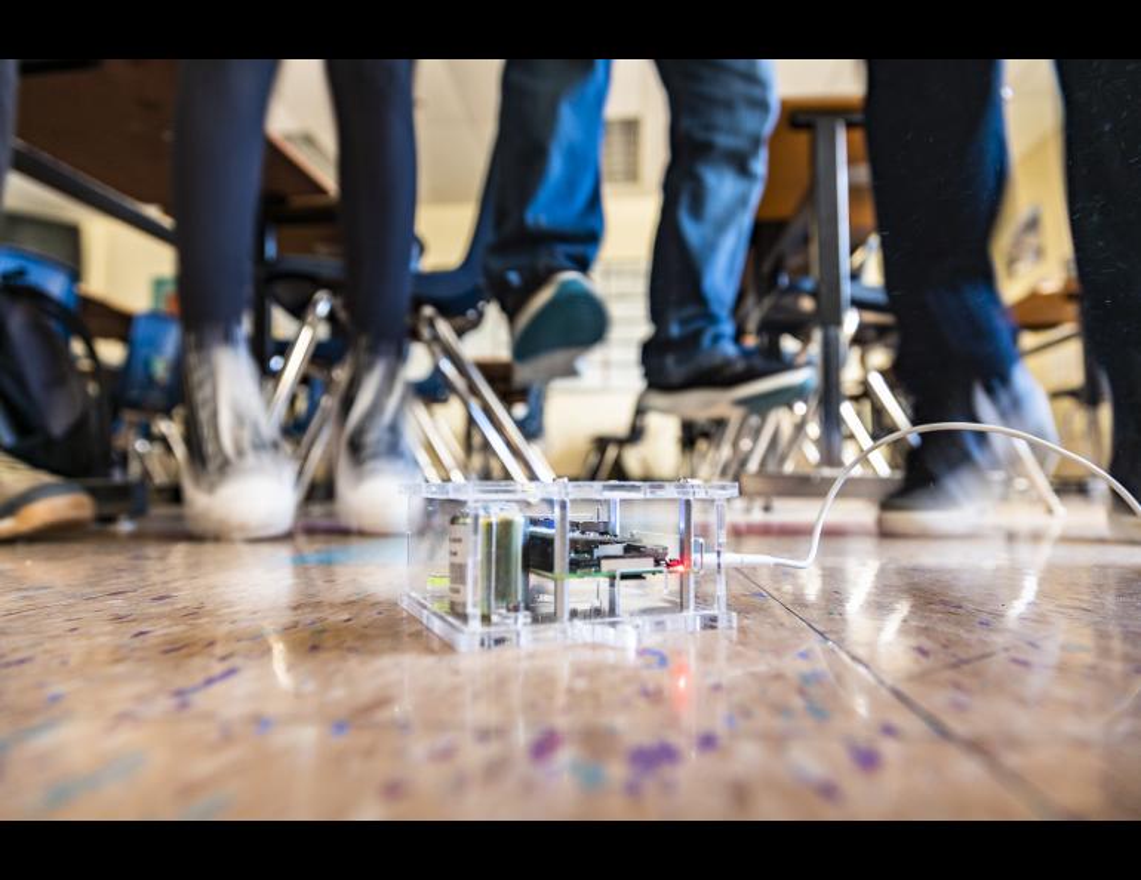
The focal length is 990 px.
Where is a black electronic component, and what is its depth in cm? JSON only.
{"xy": [590, 550], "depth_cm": 34.8}
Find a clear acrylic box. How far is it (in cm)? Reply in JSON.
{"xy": [566, 560], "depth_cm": 33.4}
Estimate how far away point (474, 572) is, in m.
0.331
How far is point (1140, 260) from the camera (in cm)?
44.8
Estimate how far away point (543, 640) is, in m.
0.329
